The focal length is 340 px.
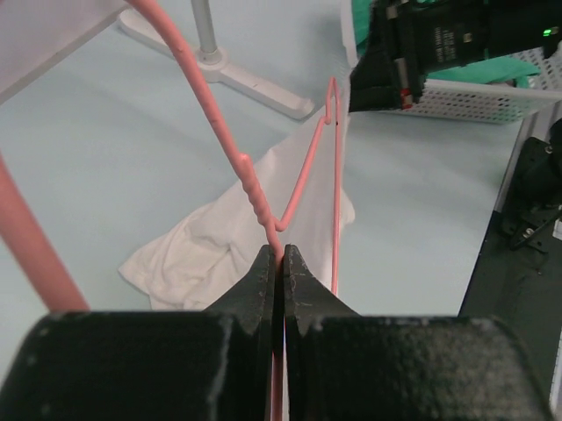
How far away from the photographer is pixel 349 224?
0.47 metres

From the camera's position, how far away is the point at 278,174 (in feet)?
1.56

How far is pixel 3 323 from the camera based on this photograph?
374 mm

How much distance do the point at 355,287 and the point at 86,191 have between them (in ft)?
1.22

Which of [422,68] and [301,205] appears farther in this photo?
[301,205]

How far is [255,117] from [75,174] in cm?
26.8

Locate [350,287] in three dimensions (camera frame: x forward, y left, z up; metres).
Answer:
(0.428, -0.083, -0.092)

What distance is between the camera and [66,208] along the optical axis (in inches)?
17.33

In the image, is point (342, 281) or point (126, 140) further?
point (126, 140)

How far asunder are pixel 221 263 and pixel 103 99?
32.7cm

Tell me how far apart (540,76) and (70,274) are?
738 mm

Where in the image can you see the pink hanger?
[208,104]

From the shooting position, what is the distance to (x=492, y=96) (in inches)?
18.92

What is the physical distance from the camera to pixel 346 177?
0.50m

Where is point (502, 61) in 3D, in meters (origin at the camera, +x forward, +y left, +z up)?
(0.493, -0.318, 0.220)

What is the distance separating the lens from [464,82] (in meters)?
0.46

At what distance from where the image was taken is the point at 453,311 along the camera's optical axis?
426mm

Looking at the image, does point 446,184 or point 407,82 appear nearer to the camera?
point 407,82
